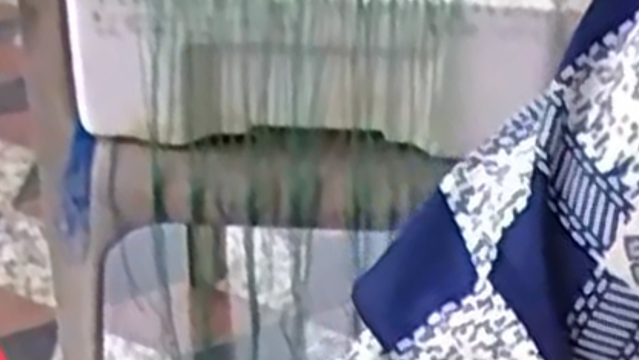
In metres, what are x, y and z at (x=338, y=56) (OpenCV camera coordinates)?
(0.015, -0.094, 0.914)

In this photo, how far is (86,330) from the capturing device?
1.034 metres

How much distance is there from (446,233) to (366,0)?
60.5 cm

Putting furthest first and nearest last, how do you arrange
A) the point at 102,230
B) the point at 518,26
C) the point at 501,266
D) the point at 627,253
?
1. the point at 102,230
2. the point at 518,26
3. the point at 501,266
4. the point at 627,253

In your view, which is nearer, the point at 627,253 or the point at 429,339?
the point at 627,253

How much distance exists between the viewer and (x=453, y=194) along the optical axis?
30.2cm

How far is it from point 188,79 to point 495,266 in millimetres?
682

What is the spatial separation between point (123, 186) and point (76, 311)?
0.149 metres

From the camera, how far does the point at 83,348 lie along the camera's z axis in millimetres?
1047

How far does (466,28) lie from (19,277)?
75.5 centimetres

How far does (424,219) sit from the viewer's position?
11.79 inches

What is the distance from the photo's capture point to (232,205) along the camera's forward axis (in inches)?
36.64

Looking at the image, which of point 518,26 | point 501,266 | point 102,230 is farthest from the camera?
point 102,230

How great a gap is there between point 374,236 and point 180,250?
428 millimetres

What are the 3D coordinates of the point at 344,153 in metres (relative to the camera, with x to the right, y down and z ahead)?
(0.020, -0.021, 0.952)

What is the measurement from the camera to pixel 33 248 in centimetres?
148.9

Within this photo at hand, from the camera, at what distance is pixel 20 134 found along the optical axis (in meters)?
1.809

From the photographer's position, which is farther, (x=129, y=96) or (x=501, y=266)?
(x=129, y=96)

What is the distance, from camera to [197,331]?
4.718 feet

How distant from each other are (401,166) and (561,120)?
67.4 centimetres

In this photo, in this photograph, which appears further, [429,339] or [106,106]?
[106,106]

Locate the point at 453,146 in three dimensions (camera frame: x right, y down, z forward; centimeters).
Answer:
(10.4, -2.6, 93.0)

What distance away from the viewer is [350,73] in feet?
3.017
